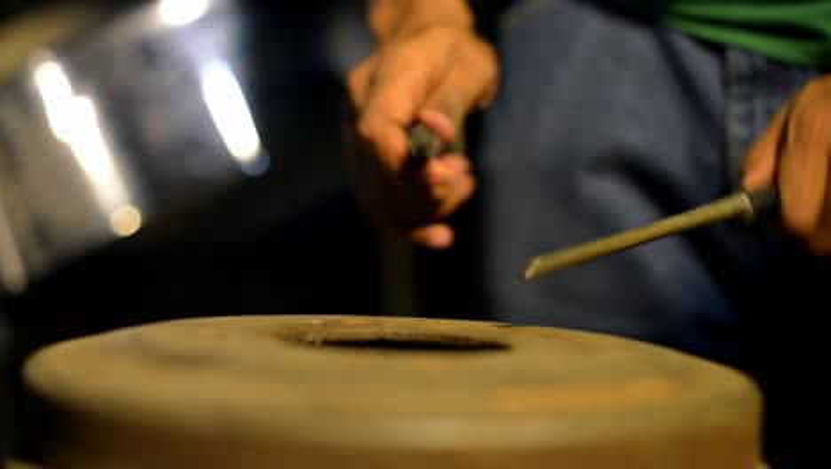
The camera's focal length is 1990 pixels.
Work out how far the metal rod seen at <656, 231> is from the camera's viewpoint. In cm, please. 136.3 centimeters.
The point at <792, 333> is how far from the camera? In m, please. Looks like 1.650 meters.
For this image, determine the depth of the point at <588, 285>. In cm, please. It's about 173.2 centimeters away.
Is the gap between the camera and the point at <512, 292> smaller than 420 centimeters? Yes.
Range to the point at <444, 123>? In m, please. It's roughly 1.485 meters from the lens.
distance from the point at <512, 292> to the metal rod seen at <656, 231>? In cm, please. roughly 40.4 centimeters
